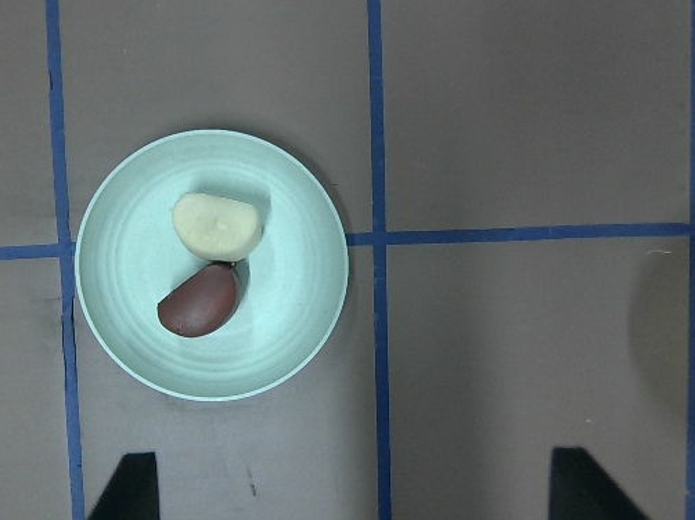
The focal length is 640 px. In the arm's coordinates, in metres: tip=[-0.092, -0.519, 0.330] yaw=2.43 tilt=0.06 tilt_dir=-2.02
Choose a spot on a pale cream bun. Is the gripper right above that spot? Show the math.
Pale cream bun: at (218, 224)
Spot straight below the gripper: (323, 290)
Offset right in the image ≈ -0.073 m
Offset up in the image ≈ 0.052 m
Image right, in the arm's axes = (cos(yaw), sin(yaw)) = (cos(2.43), sin(2.43)) = (-0.757, 0.653)
Image up, in the arm's axes = (-sin(yaw), cos(yaw)) = (-0.653, -0.757)
Move = offset right × image right + offset up × image up = -0.073 × (-0.757, 0.653) + 0.052 × (-0.653, -0.757) = (0.021, -0.087) m
New position = tip + move = (-0.092, -0.519) + (0.021, -0.087) = (-0.071, -0.606) m
Length of the move = √(0.021² + (-0.087)²) = 0.089 m
Lined up (within 0.02 m)? 0.089 ≥ 0.02, so no
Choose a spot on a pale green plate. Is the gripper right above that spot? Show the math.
Pale green plate: at (305, 275)
Spot straight below the gripper: (323, 290)
Offset right in the image ≈ -0.013 m
Offset up in the image ≈ 0.010 m
Image right, in the arm's axes = (cos(yaw), sin(yaw)) = (cos(2.43), sin(2.43)) = (-0.757, 0.653)
Image up, in the arm's axes = (-sin(yaw), cos(yaw)) = (-0.653, -0.757)
Move = offset right × image right + offset up × image up = -0.013 × (-0.757, 0.653) + 0.010 × (-0.653, -0.757) = (0.003, -0.016) m
New position = tip + move = (-0.092, -0.519) + (0.003, -0.016) = (-0.089, -0.535) m
Length of the move = √(0.003² + (-0.016)²) = 0.016 m
Lined up (within 0.02 m)? 0.016 < 0.02, so yes
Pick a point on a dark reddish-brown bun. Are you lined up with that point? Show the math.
Dark reddish-brown bun: at (198, 300)
Spot straight below the gripper: (323, 290)
Offset right in the image ≈ -0.088 m
Offset up in the image ≈ -0.002 m
Image right, in the arm's axes = (cos(yaw), sin(yaw)) = (cos(2.43), sin(2.43)) = (-0.757, 0.653)
Image up, in the arm's axes = (-sin(yaw), cos(yaw)) = (-0.653, -0.757)
Move = offset right × image right + offset up × image up = -0.088 × (-0.757, 0.653) + (-0.002) × (-0.653, -0.757) = (0.068, -0.056) m
New position = tip + move = (-0.092, -0.519) + (0.068, -0.056) = (-0.024, -0.575) m
Length of the move = √(0.068² + (-0.056)²) = 0.088 m
Lined up (within 0.02 m)? 0.088 ≥ 0.02, so no
